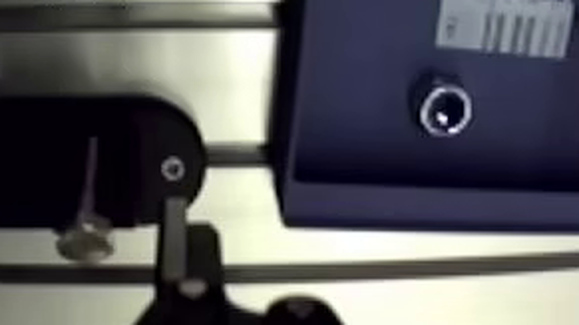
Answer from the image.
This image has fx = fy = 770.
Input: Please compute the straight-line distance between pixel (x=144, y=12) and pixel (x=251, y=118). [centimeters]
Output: 5.1 cm
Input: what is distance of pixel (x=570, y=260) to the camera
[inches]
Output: 12.2 in
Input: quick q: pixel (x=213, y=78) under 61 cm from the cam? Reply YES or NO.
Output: YES
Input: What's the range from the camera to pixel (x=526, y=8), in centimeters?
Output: 24.9 cm
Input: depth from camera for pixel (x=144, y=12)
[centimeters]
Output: 24.7 cm
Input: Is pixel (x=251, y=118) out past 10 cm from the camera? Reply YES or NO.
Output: YES
